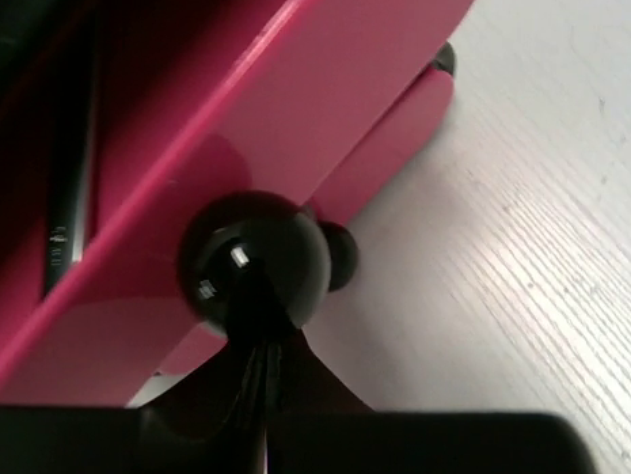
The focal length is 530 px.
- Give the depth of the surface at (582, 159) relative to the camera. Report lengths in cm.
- About 23.3 centimeters from the camera.
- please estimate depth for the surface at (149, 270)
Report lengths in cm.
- 12.1 centimeters, roughly.
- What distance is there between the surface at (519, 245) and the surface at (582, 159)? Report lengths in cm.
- That's roughly 4.5 centimeters.
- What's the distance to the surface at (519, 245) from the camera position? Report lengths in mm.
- I'd estimate 234 millimeters.
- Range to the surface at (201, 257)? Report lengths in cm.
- It's roughly 11.5 centimeters from the lens.
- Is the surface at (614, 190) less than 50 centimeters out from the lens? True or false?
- True.
